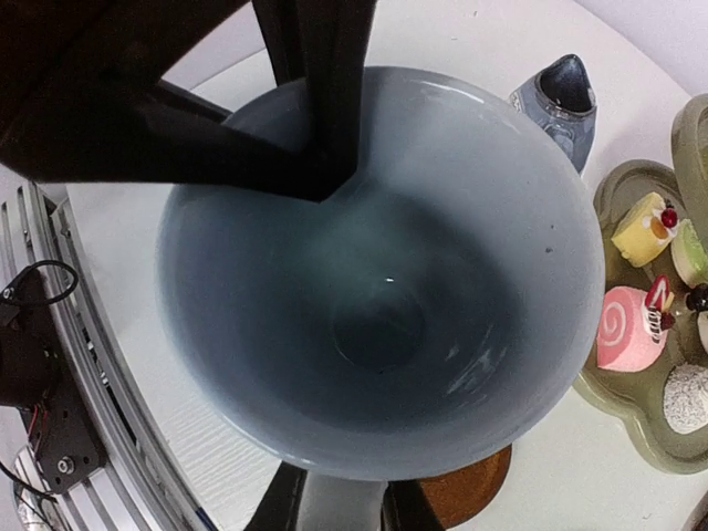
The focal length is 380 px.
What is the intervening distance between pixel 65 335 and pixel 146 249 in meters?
0.104

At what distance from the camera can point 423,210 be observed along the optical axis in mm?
109

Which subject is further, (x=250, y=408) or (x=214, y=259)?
(x=214, y=259)

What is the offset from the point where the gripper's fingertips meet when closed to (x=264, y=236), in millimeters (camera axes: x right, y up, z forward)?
(-21, 60, 6)

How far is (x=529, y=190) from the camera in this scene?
0.082 m

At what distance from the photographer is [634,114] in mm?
319

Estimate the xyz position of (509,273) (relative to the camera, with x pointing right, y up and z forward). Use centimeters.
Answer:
(4.2, -0.2, 9.1)

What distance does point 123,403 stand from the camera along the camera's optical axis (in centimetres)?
24.9

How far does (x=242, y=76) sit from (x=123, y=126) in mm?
370

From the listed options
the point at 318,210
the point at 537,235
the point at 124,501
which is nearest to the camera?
the point at 537,235

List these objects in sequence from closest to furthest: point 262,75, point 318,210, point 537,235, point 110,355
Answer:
point 537,235 < point 318,210 < point 110,355 < point 262,75

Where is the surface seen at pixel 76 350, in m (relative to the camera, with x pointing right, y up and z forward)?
(-0.222, -0.069, 0.254)

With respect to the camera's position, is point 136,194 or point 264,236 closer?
point 264,236

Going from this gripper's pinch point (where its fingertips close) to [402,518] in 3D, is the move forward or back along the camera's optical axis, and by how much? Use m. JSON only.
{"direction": "back", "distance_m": 0.031}

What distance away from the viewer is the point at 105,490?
0.701 feet

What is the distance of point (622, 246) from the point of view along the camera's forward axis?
0.250 m

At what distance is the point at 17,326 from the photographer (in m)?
0.226

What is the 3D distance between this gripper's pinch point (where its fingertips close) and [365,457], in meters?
0.042

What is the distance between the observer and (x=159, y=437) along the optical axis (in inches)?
9.43

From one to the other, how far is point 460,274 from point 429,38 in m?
0.365

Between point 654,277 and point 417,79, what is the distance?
0.993 feet

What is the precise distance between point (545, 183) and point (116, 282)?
0.318 metres

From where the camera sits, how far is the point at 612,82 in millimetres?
337

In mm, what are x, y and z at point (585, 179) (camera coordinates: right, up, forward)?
(216, 78, 291)

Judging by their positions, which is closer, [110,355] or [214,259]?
[214,259]

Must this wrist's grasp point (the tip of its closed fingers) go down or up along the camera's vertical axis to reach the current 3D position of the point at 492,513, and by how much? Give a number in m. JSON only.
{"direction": "down", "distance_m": 0.117}
